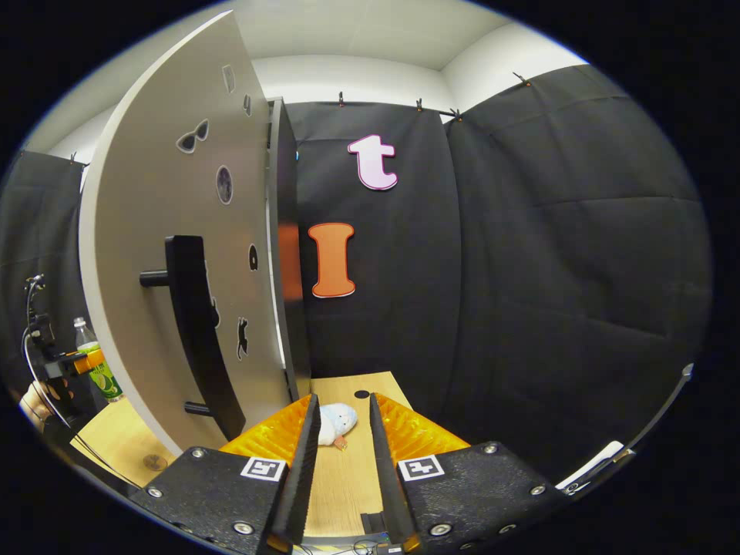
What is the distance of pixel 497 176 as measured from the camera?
243mm

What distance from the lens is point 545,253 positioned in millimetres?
202

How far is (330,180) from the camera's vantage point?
0.849 feet

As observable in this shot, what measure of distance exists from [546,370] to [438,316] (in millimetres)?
156

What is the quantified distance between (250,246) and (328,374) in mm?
258

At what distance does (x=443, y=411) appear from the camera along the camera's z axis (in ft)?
1.074

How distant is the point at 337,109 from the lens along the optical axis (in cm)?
24.8

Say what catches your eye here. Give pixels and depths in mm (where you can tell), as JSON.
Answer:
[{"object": "cabinet door", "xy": [179, 254]}, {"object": "small pale toy", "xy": [337, 424], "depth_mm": 173}]

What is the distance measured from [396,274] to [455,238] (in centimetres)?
9.3

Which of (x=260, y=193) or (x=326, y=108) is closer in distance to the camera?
(x=260, y=193)

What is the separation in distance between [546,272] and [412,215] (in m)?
0.168

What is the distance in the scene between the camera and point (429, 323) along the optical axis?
0.303 metres

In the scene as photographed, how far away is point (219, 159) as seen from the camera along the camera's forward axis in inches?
2.34

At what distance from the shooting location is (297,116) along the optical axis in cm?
23.8

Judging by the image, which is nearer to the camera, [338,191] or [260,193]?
[260,193]

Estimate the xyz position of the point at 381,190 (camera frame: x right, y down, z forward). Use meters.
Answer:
(0.016, -0.115, 0.273)

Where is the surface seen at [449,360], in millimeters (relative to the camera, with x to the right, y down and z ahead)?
(112, 128, 314)
